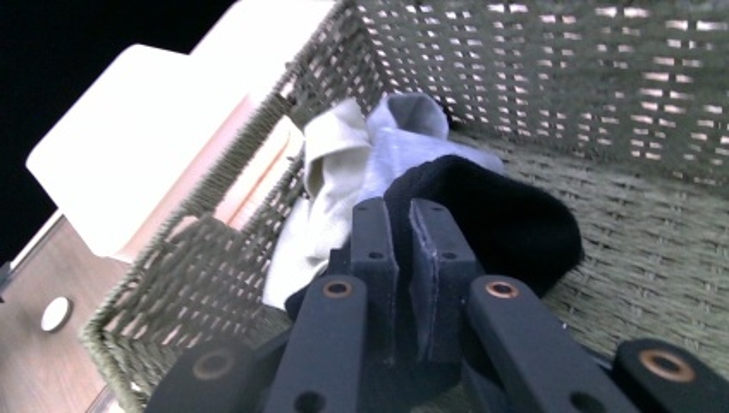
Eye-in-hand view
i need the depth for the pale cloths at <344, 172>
Approximately 23.6 centimeters.
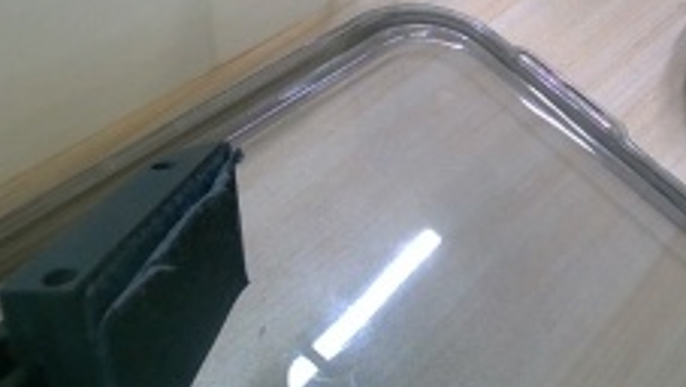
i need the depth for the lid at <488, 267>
Approximately 15.7 centimeters.
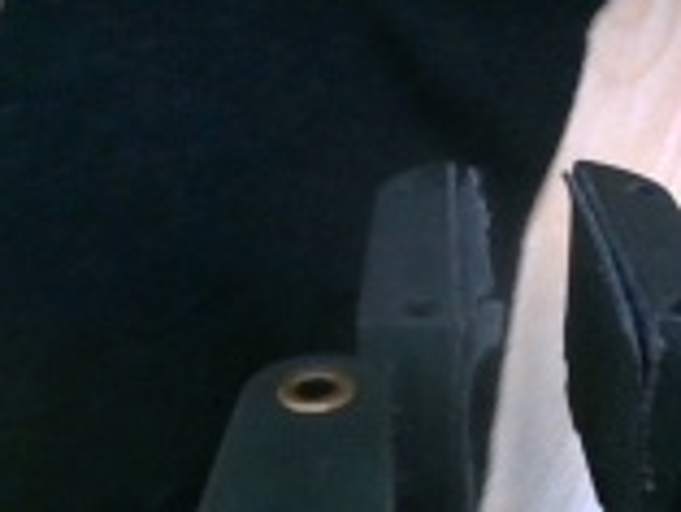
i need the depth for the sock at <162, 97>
Approximately 11.1 centimeters.
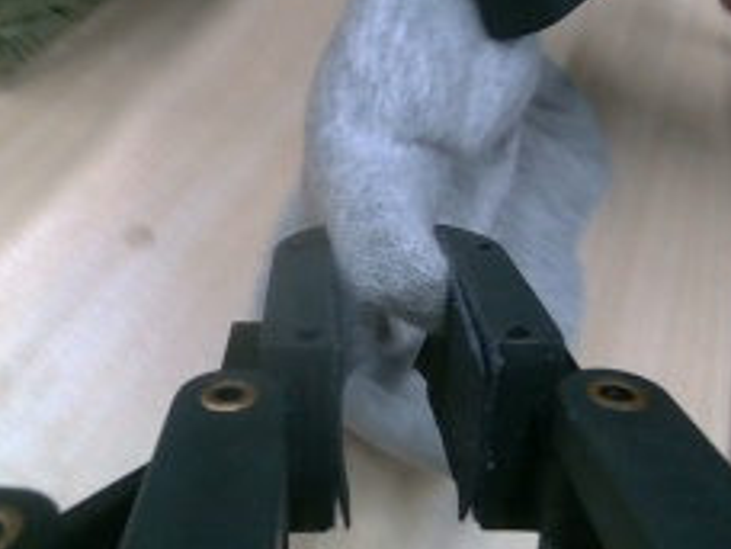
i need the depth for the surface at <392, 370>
Approximately 11.1 centimeters.
